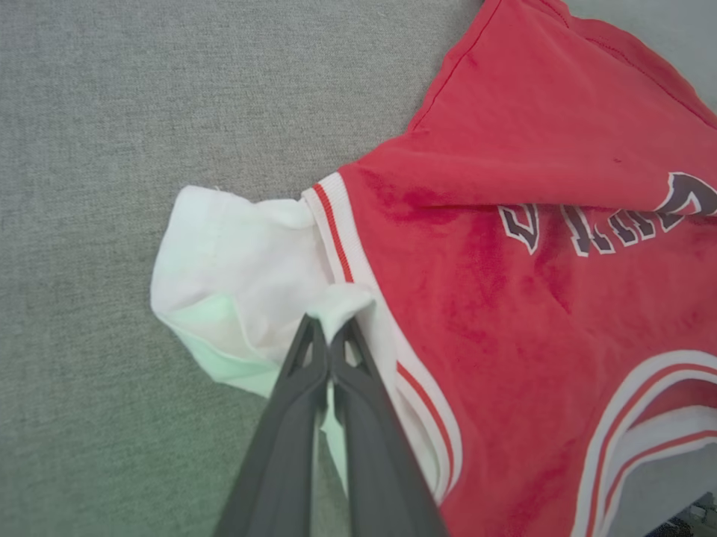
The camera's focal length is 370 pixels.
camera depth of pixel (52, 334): 0.13m
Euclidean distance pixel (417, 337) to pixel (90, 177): 0.15m
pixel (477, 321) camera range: 0.17m
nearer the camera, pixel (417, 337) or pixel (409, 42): pixel (417, 337)
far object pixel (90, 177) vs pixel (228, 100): pixel (228, 100)
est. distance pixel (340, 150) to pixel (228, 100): 0.06m
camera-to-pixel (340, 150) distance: 0.19m
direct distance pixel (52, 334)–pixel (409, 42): 0.26m
